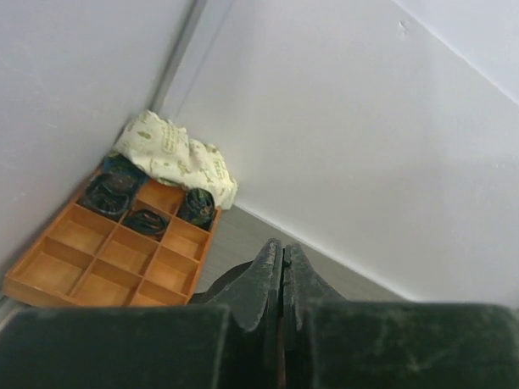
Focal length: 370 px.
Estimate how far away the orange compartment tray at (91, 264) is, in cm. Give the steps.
Real size: about 30.2 cm
Edge pixels: (35, 243), (210, 243)
Size in pixels = 210 - 35 = 175 px
Distance = focal length * real size / size in pixels = 370 * 30.2 / 175 = 63.9 cm
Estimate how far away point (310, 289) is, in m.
0.093
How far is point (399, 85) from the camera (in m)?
0.769
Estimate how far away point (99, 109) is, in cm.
56.9
